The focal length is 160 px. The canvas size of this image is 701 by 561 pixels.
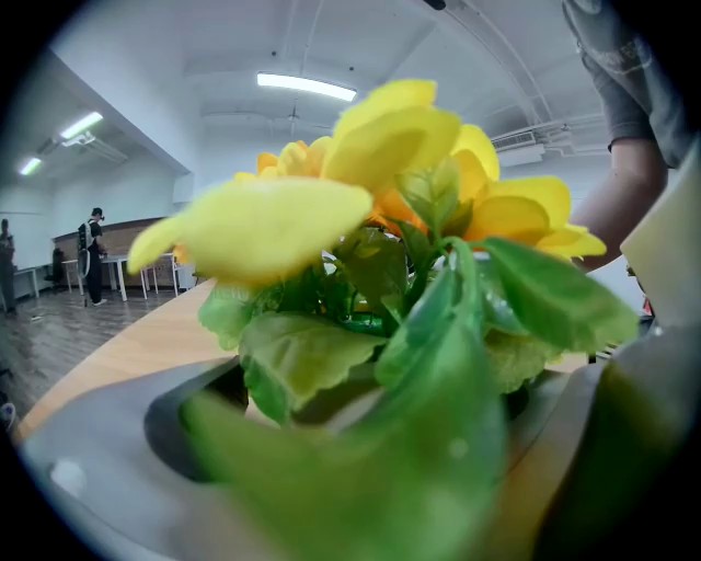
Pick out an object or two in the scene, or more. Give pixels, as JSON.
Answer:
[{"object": "plant", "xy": [372, 220]}]

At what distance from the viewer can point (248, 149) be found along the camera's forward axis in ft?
7.346

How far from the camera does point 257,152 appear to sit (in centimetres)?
232.6
